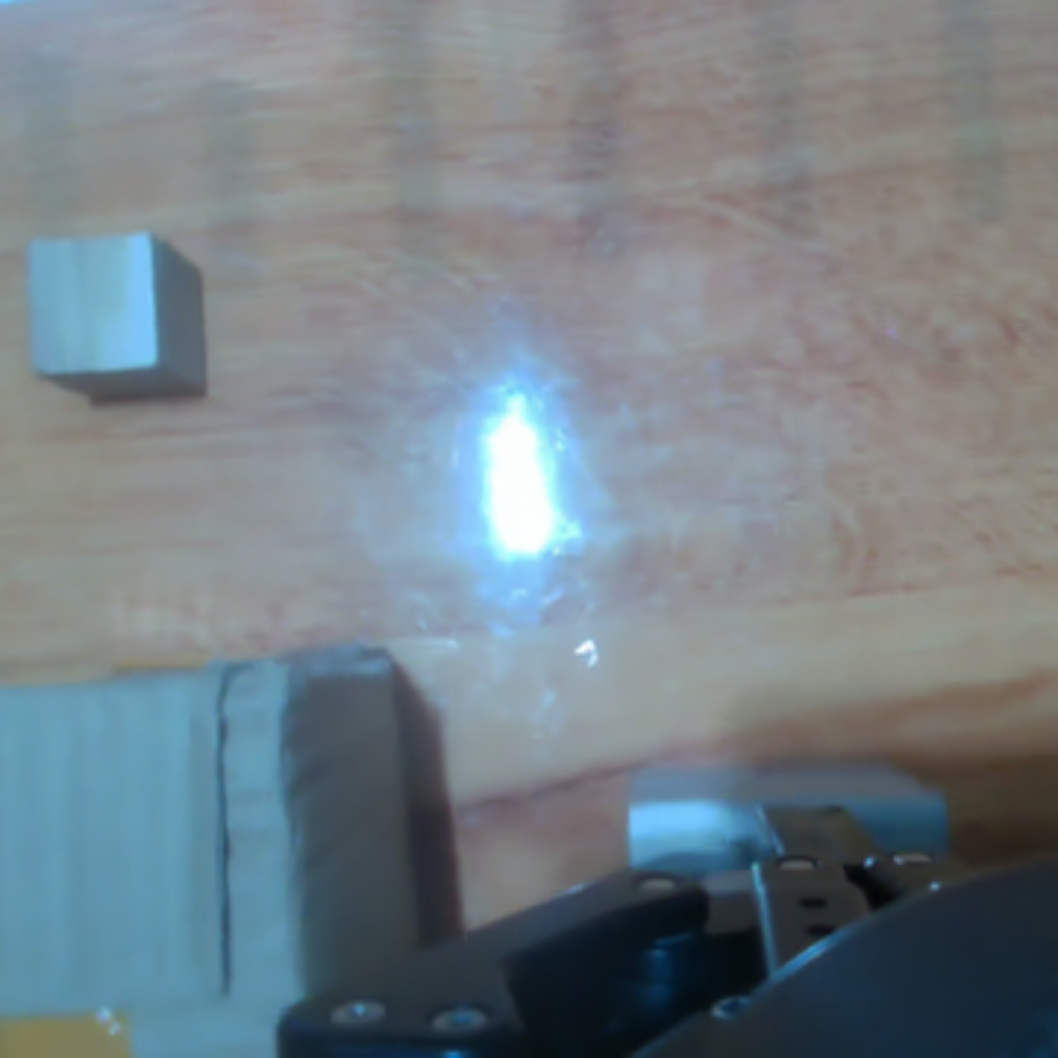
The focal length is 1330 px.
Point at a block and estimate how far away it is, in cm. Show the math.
Position in the image: (113, 289)
Edge pixels: (31, 323), (201, 312)
Span in pixels = sqrt((201 - 31)^2 + (323 - 312)^2) = 170 px
True span: about 3.8 cm
Distance from the camera = focal length * true span / span in pixels = 1330 * 3.8 / 170 = 29.7 cm
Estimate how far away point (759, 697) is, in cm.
31.3
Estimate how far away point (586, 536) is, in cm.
31.7
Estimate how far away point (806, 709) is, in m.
0.312
